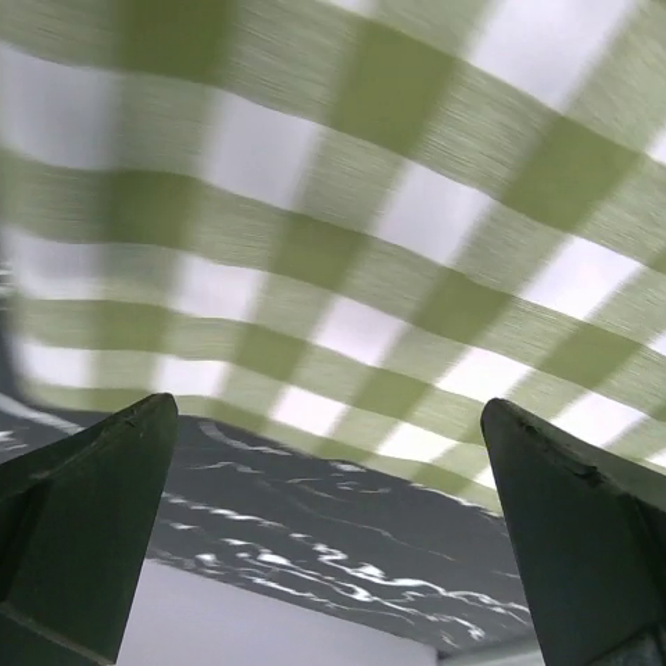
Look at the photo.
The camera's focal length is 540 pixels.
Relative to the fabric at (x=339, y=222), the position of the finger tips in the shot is lower.
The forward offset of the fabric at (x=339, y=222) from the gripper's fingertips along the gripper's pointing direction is 39 mm.
